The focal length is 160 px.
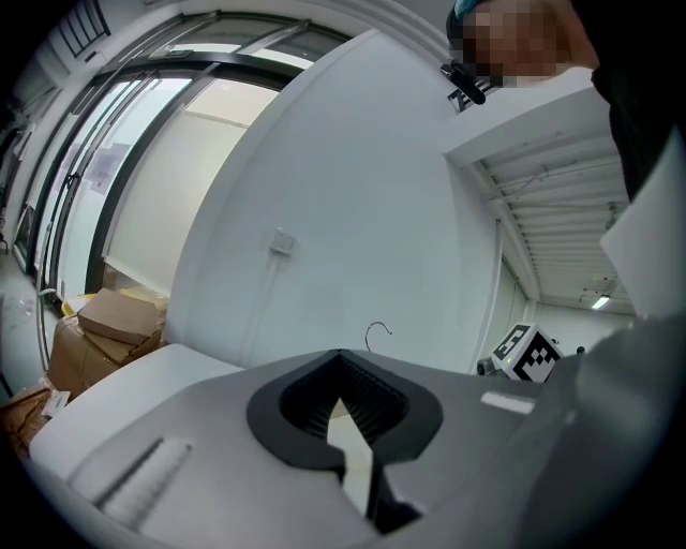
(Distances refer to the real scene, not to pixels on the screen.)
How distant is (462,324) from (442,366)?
37.1 centimetres

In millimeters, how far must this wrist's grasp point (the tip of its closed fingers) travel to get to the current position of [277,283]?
582

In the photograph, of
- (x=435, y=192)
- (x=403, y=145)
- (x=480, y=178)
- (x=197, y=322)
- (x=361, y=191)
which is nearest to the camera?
(x=197, y=322)

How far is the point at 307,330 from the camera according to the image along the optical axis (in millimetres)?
671

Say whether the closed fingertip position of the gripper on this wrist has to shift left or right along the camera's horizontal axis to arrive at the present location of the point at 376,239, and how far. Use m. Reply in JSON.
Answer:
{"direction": "right", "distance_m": 0.166}

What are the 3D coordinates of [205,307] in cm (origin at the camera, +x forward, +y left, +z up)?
(52.3, 53.8, -13.8)

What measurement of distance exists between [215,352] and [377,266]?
0.828 metres

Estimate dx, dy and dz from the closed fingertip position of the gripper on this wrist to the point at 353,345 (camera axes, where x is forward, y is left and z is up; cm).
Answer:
(63.6, -4.9, -30.4)

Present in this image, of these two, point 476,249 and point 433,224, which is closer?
point 433,224

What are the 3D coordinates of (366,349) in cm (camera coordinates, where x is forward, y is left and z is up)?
(77.1, -12.5, -38.9)

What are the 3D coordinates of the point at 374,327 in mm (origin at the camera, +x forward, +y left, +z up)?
(787, -168, -280)

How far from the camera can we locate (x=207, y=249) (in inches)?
20.43

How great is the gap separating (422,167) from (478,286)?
1.102m

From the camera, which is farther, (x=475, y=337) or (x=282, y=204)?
(x=475, y=337)

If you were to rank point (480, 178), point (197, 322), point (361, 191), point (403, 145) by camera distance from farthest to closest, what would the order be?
point (480, 178) → point (403, 145) → point (361, 191) → point (197, 322)

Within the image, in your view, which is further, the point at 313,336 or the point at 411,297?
the point at 411,297

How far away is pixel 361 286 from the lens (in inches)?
29.75

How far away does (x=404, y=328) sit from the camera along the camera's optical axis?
0.860m

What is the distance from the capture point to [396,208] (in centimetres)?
81.9

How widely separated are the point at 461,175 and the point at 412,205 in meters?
0.802

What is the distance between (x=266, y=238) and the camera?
0.607 m

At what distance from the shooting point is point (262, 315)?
60.7 cm

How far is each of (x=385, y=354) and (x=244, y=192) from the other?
1035 mm

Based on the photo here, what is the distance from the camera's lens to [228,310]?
559 mm

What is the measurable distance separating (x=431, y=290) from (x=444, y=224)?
1.507 feet

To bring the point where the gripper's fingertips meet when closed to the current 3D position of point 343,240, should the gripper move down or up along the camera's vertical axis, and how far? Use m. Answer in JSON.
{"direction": "up", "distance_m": 0.197}

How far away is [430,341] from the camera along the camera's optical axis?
95.0cm
